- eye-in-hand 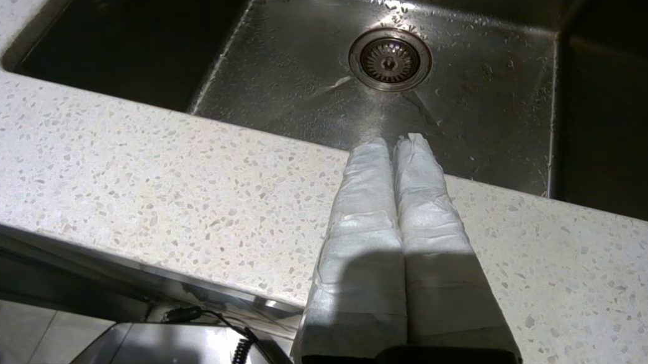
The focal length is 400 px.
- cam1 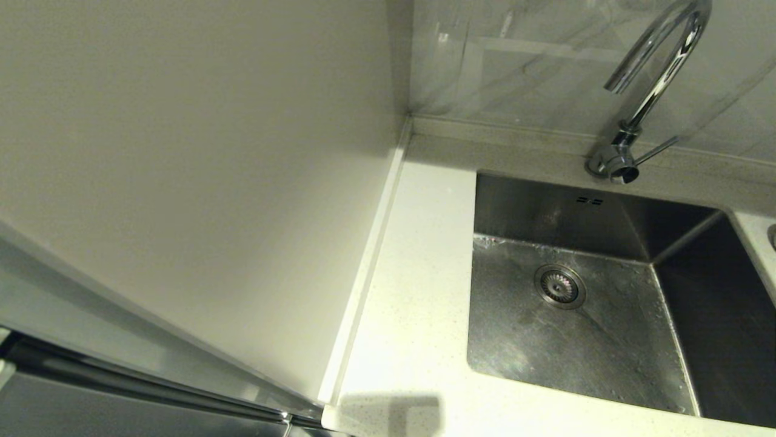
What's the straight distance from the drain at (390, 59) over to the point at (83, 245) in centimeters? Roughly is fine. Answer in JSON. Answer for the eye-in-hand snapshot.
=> {"answer_cm": 46}
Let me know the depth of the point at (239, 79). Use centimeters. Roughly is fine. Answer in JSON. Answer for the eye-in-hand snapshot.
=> {"answer_cm": 58}
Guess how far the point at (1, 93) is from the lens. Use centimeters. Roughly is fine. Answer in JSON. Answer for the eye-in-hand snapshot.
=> {"answer_cm": 29}
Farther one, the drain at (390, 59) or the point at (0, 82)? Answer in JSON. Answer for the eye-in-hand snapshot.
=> {"answer": "drain at (390, 59)"}
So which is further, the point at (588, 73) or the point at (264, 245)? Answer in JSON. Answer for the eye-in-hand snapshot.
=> {"answer": "point at (588, 73)"}
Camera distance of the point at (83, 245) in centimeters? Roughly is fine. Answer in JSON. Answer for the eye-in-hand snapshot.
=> {"answer_cm": 24}
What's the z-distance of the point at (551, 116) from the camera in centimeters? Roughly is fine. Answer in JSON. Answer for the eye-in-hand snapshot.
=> {"answer_cm": 51}
